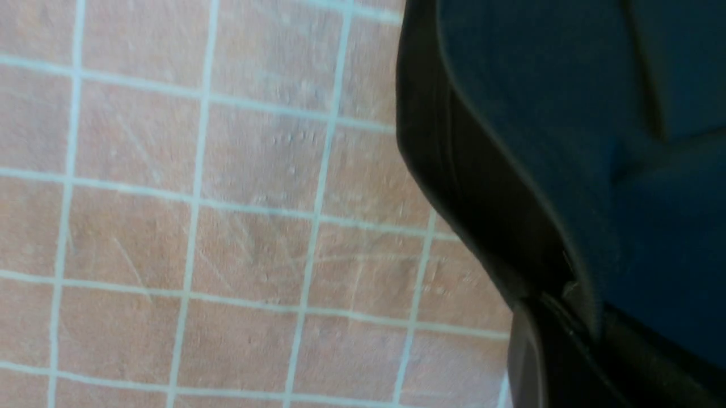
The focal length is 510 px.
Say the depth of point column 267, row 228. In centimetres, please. I'd say 20.8cm.
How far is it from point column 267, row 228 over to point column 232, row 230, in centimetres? Just about 1.4cm.
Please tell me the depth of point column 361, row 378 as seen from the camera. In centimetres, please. Depth: 22.6cm.
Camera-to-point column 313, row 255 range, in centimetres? 21.3cm from the camera.
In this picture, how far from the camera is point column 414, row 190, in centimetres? Point column 414, row 190 sits about 21.1cm away.
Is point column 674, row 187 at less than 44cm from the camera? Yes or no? yes
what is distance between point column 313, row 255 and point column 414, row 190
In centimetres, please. Around 5.0cm, point to point.
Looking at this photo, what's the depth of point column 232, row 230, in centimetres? Close to 20.6cm.
